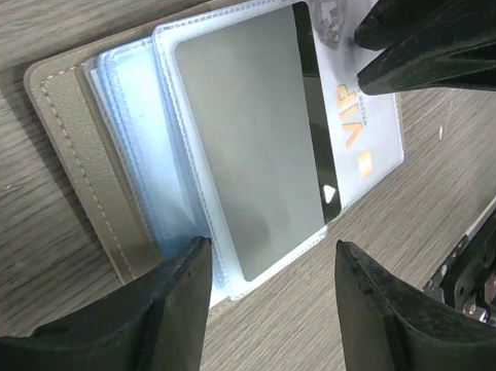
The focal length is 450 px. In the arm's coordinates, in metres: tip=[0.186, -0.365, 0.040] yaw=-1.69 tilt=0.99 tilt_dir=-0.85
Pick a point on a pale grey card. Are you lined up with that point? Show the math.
Pale grey card: pixel (241, 70)
Spot straight below the gripper: (247, 239)
Error right in the picture ≈ -0.004 m
Error up in the picture ≈ 0.058 m
Picture right, in the arm's axes = (cos(yaw), sin(yaw)) = (cos(-1.69), sin(-1.69)) = (-0.119, -0.993)
Picture up, in the arm's axes = (-sin(yaw), cos(yaw)) = (0.993, -0.119)
Move = error right × picture right + error up × picture up = -0.004 × (-0.119, -0.993) + 0.058 × (0.993, -0.119) = (0.058, -0.003) m
Target = tip + move = (0.186, -0.365) + (0.058, -0.003) = (0.244, -0.368) m
Distance to move = √(0.058² + (-0.003)²) = 0.058 m
Lined up (within 0.02 m)? 0.058 ≥ 0.02, so no
